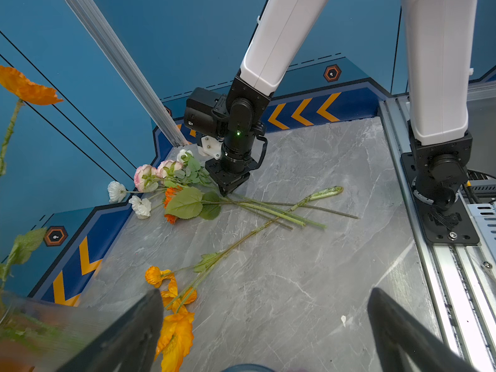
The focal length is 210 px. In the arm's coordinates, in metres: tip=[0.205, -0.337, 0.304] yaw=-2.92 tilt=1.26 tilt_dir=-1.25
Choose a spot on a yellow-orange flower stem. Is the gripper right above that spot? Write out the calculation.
Yellow-orange flower stem: pixel (171, 298)
Spot straight below the gripper: (327, 369)
Error right in the picture ≈ -0.270 m
Error up in the picture ≈ 0.104 m
Picture right, in the arm's axes = (cos(yaw), sin(yaw)) = (cos(-2.92), sin(-2.92)) = (-0.976, -0.220)
Picture up, in the arm's axes = (-sin(yaw), cos(yaw)) = (0.220, -0.976)
Move = error right × picture right + error up × picture up = -0.270 × (-0.976, -0.220) + 0.104 × (0.220, -0.976) = (0.286, -0.042) m
Target = tip + move = (0.205, -0.337) + (0.286, -0.042) = (0.491, -0.379) m
Distance to move = √(0.286² + (-0.042)²) = 0.289 m
Lined up (within 0.02 m)? 0.289 ≥ 0.02, so no
